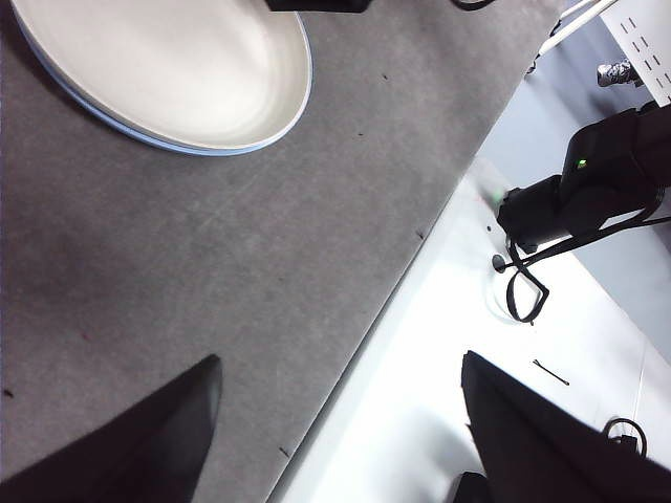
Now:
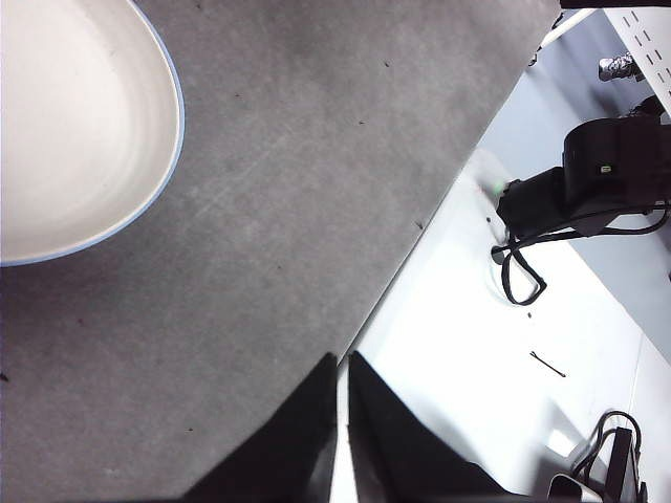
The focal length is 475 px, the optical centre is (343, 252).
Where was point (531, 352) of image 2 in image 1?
[534, 360]
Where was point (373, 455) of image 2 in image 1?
on the gripper
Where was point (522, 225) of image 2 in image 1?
[523, 234]
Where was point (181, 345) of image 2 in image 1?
[184, 358]
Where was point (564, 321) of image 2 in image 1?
[567, 328]
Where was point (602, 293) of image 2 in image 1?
[604, 300]
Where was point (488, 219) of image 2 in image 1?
[488, 228]
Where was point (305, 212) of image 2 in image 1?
[306, 224]
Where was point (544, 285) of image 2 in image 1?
[547, 292]
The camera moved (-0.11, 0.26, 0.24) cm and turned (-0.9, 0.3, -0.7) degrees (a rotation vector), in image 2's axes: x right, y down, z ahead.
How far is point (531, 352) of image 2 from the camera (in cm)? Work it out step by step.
Same point in image 1: (534, 360)
Lens distortion: small
Without the rotation = (534, 360) rotated by (0.9, -0.3, 0.7) degrees = (529, 354)
Parallax in x = 529 - 531 = -2 px, too small to triangulate
Depth ~ 48.1 cm
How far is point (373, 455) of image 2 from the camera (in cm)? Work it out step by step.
Same point in image 1: it moves with the camera, so can't triangulate
Depth ~ 8.1 cm
